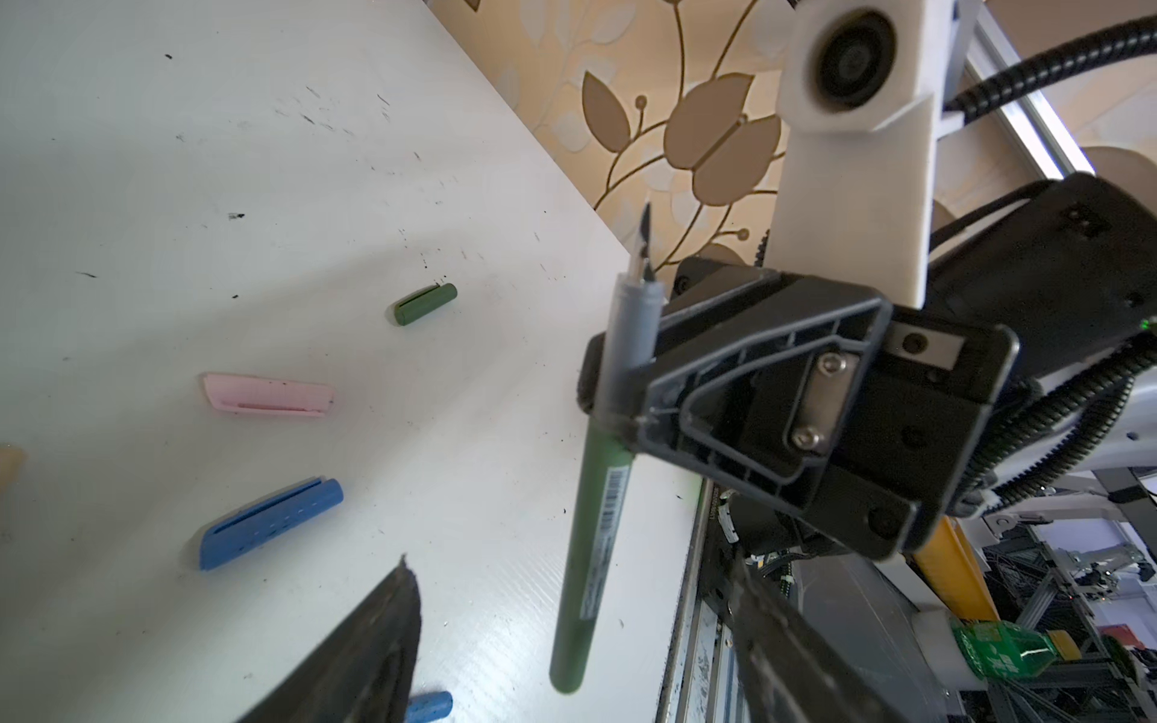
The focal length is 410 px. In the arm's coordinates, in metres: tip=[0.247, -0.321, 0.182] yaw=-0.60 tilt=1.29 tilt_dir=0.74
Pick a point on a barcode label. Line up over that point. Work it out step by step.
Barcode label: pixel (604, 532)
Where the gripper would land: (357, 679)
Offset right in the image ≈ 0.001 m
Offset up in the image ≈ 0.011 m
Image right, in the arm's axes = (cos(yaw), sin(yaw)) = (cos(-0.60), sin(-0.60)) = (0.825, -0.565)
Image up, in the arm's axes = (-sin(yaw), cos(yaw)) = (0.565, 0.825)
Move = offset right · image right + offset up · image up = 0.001 · (0.825, -0.565) + 0.011 · (0.565, 0.825) = (0.007, 0.009) m
New position = tip + move = (0.247, -0.321) + (0.007, 0.009) = (0.254, -0.312) m
Length of the move = √(0.007² + 0.009²) = 0.011 m
Lined up to begin with (within 0.02 m)? 0.011 < 0.02, so yes
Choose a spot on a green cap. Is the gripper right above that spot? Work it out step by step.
Green cap: pixel (424, 305)
Where the gripper would land: (357, 679)
Offset right in the image ≈ -0.031 m, after correcting for the viewing angle (in raw pixels, the point is right of the landing spot)
Offset up in the image ≈ 0.210 m
Image right, in the arm's axes = (cos(yaw), sin(yaw)) = (cos(-0.60), sin(-0.60)) = (0.825, -0.565)
Image up, in the arm's axes = (-sin(yaw), cos(yaw)) = (0.565, 0.825)
Move = offset right · image right + offset up · image up = -0.031 · (0.825, -0.565) + 0.210 · (0.565, 0.825) = (0.093, 0.191) m
New position = tip + move = (0.247, -0.321) + (0.093, 0.191) = (0.340, -0.130) m
Length of the move = √(0.093² + 0.191²) = 0.212 m
Lined up (within 0.02 m)? 0.212 ≥ 0.02, so no
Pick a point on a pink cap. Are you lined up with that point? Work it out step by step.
Pink cap: pixel (269, 394)
Where the gripper would land: (357, 679)
Offset right in the image ≈ -0.088 m
Offset up in the image ≈ 0.111 m
Image right, in the arm's axes = (cos(yaw), sin(yaw)) = (cos(-0.60), sin(-0.60)) = (0.825, -0.565)
Image up, in the arm's axes = (-sin(yaw), cos(yaw)) = (0.565, 0.825)
Move = offset right · image right + offset up · image up = -0.088 · (0.825, -0.565) + 0.111 · (0.565, 0.825) = (-0.010, 0.141) m
New position = tip + move = (0.247, -0.321) + (-0.010, 0.141) = (0.237, -0.180) m
Length of the move = √((-0.010)² + 0.141²) = 0.141 m
Lined up (within 0.02 m)? 0.141 ≥ 0.02, so no
